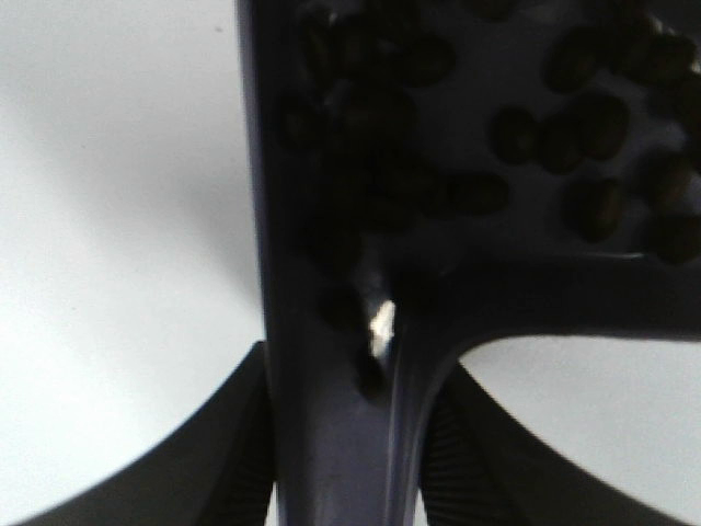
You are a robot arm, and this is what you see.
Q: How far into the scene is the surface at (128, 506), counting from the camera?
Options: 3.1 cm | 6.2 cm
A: 6.2 cm
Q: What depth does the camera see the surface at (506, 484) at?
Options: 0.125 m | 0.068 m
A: 0.068 m
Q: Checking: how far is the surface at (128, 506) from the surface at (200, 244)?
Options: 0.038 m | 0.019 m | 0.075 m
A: 0.075 m
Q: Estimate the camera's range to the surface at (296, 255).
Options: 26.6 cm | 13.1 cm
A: 13.1 cm
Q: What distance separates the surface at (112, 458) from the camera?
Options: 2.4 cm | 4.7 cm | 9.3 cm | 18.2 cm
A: 18.2 cm
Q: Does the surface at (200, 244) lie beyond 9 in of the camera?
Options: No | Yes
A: No
